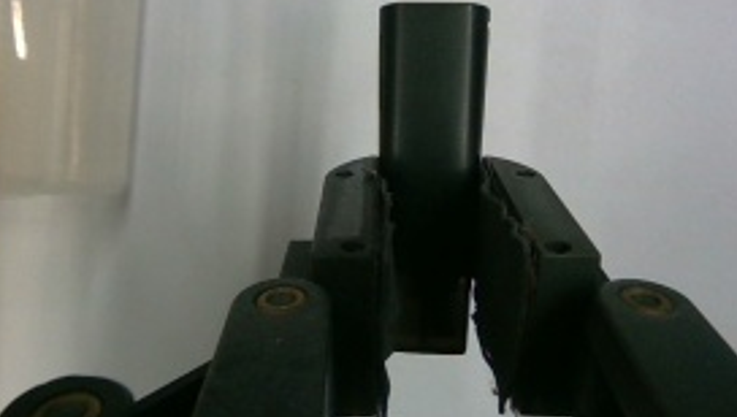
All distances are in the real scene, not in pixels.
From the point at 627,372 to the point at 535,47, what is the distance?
6.88 inches

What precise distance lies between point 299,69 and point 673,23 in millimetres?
139

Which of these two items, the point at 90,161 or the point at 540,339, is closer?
the point at 540,339

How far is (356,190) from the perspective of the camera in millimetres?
88

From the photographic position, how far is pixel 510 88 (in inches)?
8.46

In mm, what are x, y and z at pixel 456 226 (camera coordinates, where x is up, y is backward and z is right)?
(-3, -91, 14)

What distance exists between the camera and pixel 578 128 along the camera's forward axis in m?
0.21

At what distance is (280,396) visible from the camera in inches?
2.20

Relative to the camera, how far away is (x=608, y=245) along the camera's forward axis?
0.21m

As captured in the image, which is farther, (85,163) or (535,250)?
(85,163)

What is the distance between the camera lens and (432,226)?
9.1 centimetres

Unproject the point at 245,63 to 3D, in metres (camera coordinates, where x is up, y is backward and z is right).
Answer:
(0.055, -0.220, -0.046)

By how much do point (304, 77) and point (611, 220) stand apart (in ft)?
0.41

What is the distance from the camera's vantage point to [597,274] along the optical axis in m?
0.07

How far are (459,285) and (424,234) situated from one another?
1.0 centimetres

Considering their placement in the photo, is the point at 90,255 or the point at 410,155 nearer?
the point at 410,155

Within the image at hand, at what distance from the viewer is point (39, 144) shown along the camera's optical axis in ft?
0.74
